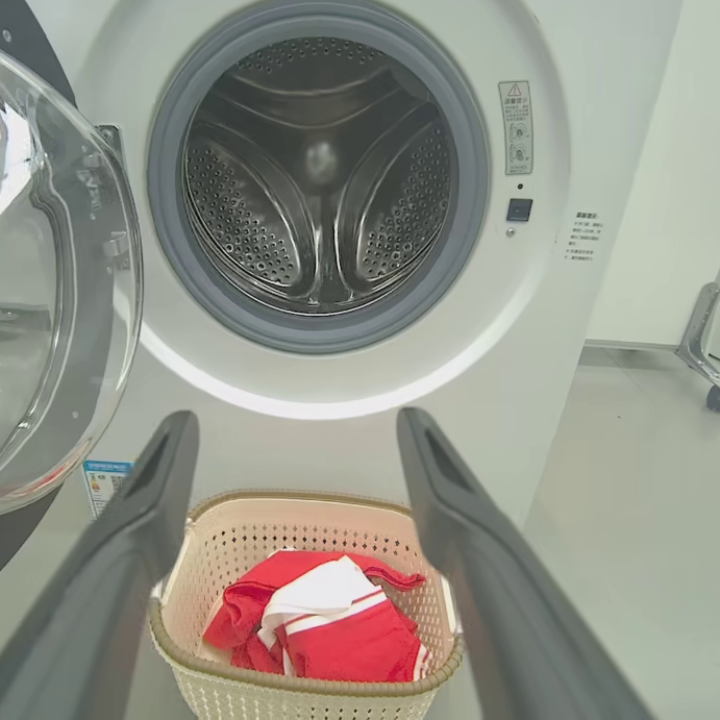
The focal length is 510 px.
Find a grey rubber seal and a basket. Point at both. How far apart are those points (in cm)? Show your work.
Grey rubber seal: pixel (309, 15), depth: about 42.9 cm
Basket: pixel (244, 525), depth: about 61.1 cm
Difference across the image: about 50.0 cm
Depth difference = 61.1 - 42.9 = 18.2 cm
Straight-line distance = sqrt(difference across the image^2 + depth difference^2) = sqrt(50.0^2 + 18.2^2) = 53.2 cm
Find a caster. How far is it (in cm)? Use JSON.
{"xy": [717, 398], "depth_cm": 103.2}
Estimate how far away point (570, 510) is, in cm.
86.6
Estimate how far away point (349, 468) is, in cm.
65.1
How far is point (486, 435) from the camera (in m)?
0.61
